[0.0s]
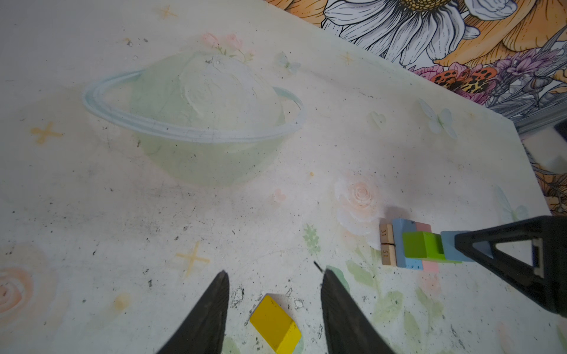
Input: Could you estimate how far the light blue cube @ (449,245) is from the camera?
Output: 225 mm
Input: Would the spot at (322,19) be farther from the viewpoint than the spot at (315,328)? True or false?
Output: true
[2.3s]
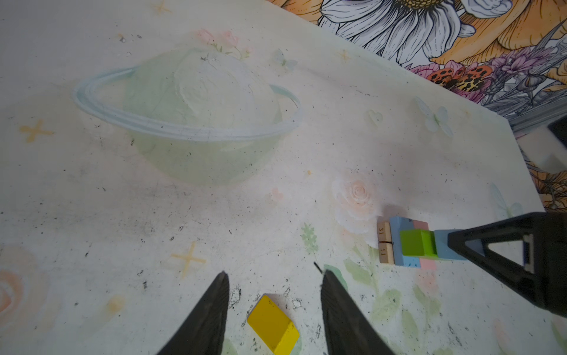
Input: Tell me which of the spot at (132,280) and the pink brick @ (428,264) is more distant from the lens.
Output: the pink brick @ (428,264)
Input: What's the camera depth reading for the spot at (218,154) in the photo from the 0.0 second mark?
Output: 250 mm
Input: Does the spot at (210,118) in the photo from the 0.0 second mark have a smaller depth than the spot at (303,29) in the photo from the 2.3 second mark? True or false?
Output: true
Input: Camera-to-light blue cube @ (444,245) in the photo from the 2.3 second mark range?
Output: 225 mm
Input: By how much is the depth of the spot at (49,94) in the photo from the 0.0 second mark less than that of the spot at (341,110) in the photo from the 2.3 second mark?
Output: 140 mm
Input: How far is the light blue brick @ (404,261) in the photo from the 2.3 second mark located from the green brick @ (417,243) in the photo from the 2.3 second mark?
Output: 31 mm
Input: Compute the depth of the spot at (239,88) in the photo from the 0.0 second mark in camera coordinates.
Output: 293 mm
